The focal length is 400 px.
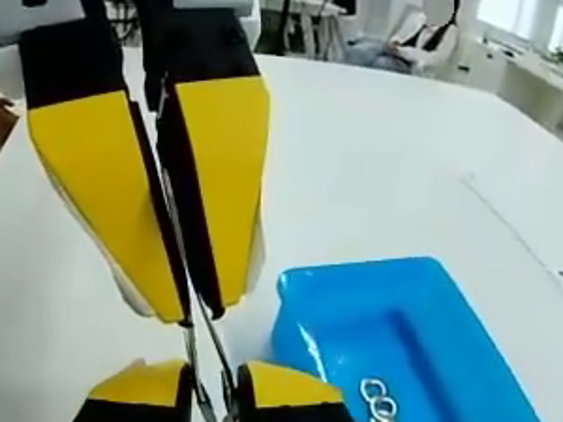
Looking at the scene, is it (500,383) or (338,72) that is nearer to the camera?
(500,383)

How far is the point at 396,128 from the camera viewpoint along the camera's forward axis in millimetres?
612

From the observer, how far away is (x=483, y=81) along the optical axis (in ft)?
9.76

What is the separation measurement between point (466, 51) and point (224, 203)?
3.83m

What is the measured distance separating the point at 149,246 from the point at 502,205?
52.1 centimetres

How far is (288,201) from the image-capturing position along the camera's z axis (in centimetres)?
38.1

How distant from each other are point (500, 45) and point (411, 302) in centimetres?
376.8

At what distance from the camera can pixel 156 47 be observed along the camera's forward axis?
3.18 inches

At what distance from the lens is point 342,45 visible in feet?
8.07

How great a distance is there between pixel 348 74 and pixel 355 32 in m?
2.21

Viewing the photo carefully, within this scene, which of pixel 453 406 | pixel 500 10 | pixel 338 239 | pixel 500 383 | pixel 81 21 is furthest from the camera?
pixel 500 10

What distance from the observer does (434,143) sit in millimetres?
602

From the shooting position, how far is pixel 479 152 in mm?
621

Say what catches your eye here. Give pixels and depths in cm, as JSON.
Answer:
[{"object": "container", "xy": [441, 374], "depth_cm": 23.9}]

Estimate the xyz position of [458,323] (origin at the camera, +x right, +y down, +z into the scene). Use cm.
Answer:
(11.8, 7.4, 23.5)

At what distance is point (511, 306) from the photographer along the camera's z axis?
0.32 m

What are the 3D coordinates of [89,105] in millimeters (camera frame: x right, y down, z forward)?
(-36, -20, 68)

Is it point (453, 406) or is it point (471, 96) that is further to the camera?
point (471, 96)
